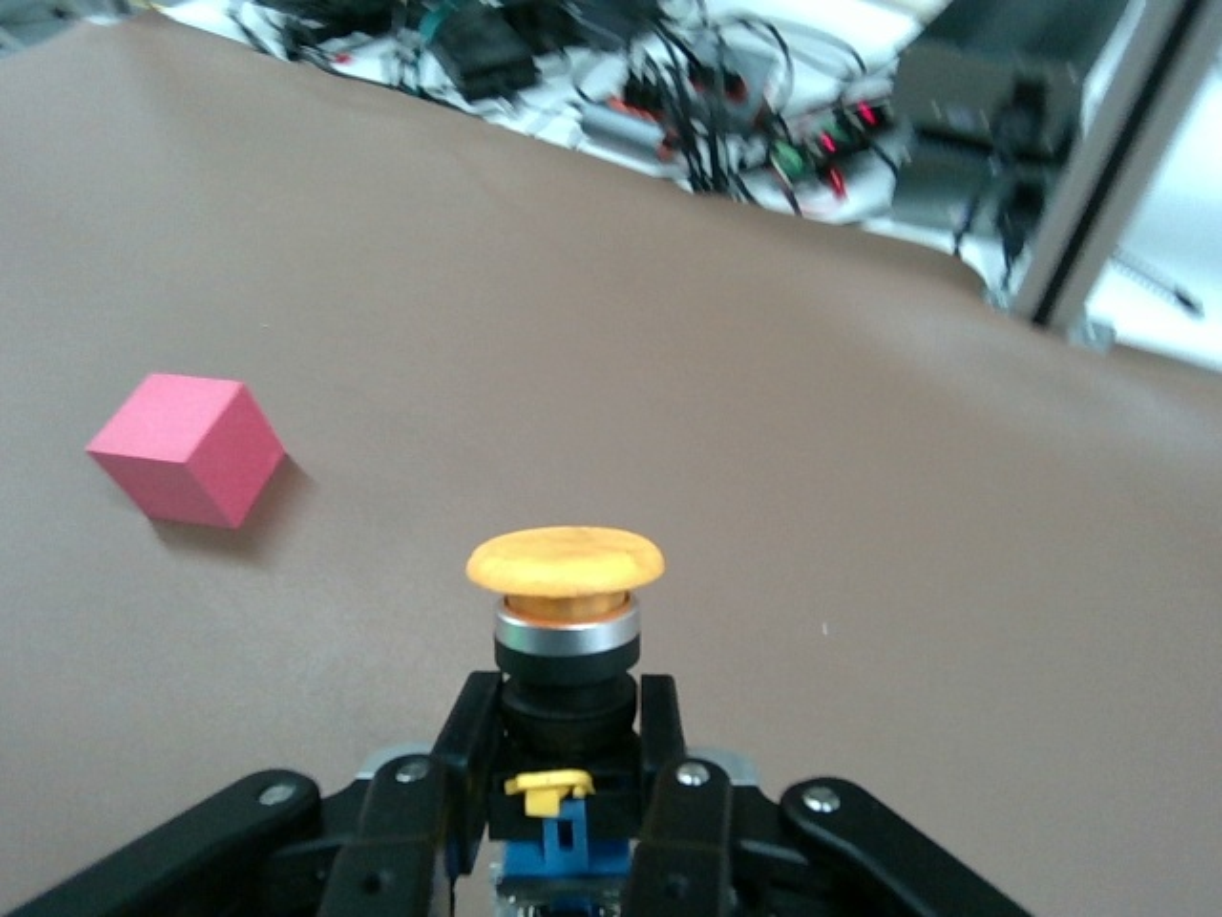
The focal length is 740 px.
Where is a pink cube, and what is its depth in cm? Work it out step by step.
Location: (193, 449)
Edges: (132, 396), (255, 502)
Span in pixels = √((255 - 132)² + (502 - 396)²) = 162 px
Actual span ≈ 8.4 cm
Distance from the camera = focal length × actual span / span in pixels = 740 × 8.4 / 162 = 38.4 cm
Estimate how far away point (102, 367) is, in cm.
50.9
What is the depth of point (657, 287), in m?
0.525
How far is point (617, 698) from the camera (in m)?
0.136
